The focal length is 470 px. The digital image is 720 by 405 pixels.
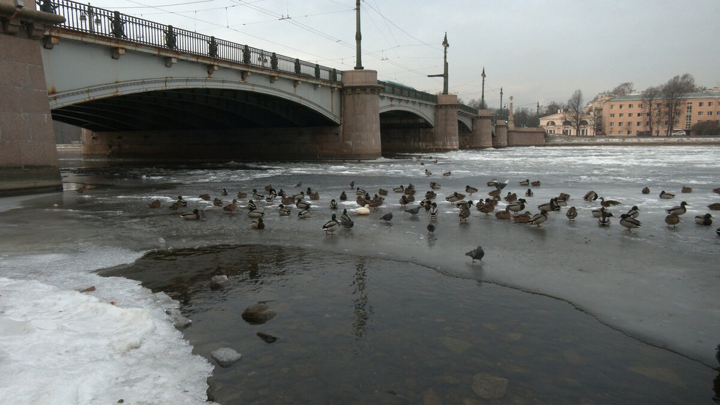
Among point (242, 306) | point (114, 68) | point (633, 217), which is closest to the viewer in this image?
point (242, 306)

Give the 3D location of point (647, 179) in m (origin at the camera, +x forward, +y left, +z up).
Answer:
(20.69, -12.78, 1.04)

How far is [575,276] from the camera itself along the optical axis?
249 inches

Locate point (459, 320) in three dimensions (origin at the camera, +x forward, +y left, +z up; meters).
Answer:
(4.82, -1.03, -1.22)

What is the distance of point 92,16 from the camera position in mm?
17922

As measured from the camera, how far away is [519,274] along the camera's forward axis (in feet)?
21.1

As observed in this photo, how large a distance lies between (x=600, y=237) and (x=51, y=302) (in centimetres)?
857

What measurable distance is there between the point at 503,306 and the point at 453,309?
0.58m

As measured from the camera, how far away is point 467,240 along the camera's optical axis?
8523mm

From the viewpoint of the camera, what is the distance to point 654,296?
5.46m

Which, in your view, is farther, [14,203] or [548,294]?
[14,203]

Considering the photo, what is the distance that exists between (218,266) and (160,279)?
2.85ft

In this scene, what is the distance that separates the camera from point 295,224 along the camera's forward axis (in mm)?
10391

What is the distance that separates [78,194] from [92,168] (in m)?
17.9

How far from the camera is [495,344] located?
4.30 m

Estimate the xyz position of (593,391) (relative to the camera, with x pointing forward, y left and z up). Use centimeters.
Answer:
(359, -180, -146)

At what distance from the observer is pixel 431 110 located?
2247 inches

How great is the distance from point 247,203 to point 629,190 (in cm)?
1297

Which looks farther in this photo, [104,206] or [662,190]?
[662,190]

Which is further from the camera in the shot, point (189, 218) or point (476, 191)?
point (476, 191)

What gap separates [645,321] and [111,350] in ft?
16.8

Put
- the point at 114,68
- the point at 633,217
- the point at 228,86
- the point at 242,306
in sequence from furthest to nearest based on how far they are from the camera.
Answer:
the point at 228,86, the point at 114,68, the point at 633,217, the point at 242,306

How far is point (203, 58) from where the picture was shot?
23.4 meters
